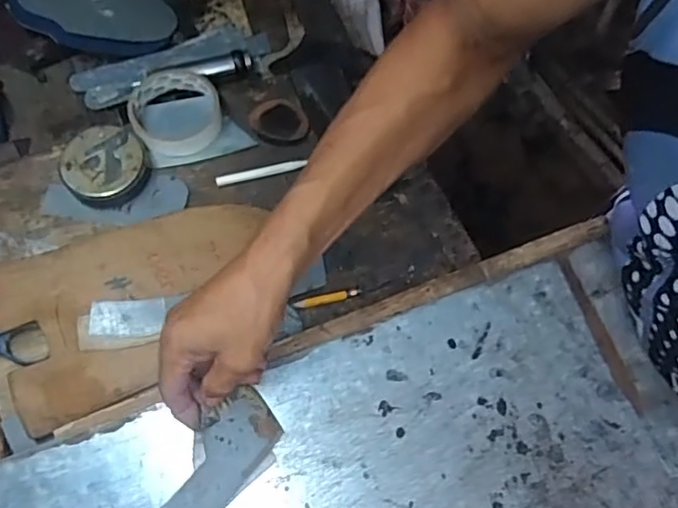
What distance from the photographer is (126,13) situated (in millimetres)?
645

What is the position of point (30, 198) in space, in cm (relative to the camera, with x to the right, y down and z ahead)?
(-28.6, -5.0, 54.8)

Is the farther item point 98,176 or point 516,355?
point 98,176

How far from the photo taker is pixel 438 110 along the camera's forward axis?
0.42 meters

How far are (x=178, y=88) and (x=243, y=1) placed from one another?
15.6cm

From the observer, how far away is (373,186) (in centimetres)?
42.1

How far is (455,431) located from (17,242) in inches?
16.17

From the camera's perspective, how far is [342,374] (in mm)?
467

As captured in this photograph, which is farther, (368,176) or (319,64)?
(319,64)

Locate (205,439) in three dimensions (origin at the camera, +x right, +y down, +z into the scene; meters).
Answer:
(-0.100, 0.140, 0.431)

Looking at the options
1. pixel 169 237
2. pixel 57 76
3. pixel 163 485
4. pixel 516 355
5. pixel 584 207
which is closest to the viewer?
pixel 163 485

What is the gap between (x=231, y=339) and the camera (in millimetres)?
384

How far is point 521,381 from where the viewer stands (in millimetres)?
470

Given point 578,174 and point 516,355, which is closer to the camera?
point 516,355

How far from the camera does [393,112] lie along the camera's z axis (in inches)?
16.14

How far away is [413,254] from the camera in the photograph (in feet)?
1.78

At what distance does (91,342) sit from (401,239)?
0.28 metres

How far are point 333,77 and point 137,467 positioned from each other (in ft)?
1.36

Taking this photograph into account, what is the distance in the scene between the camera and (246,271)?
1.269ft

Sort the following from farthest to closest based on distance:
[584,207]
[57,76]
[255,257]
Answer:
1. [584,207]
2. [57,76]
3. [255,257]

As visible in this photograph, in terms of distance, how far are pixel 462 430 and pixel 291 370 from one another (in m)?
0.14

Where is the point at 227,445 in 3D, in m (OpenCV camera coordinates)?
(-0.084, 0.145, 0.434)

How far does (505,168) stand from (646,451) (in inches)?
48.88
